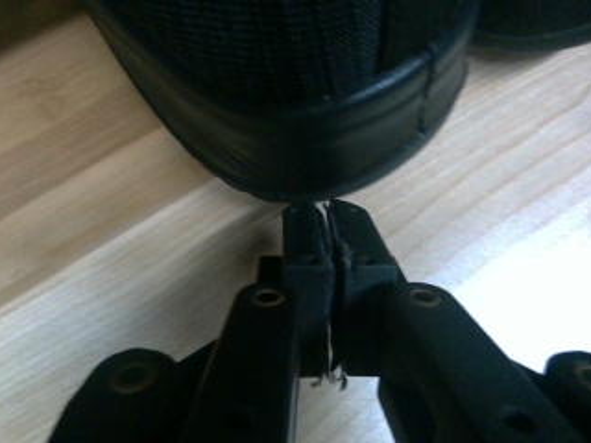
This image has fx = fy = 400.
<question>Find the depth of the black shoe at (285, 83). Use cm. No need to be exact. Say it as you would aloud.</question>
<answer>Seven centimetres.</answer>
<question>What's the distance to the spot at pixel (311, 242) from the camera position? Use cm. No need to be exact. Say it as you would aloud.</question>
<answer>Eight centimetres.</answer>
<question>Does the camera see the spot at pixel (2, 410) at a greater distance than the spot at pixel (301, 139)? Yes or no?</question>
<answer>Yes.</answer>
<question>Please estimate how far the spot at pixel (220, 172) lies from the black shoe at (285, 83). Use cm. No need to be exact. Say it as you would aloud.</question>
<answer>Four centimetres.</answer>
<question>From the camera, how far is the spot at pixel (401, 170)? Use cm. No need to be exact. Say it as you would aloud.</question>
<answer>Thirteen centimetres.</answer>
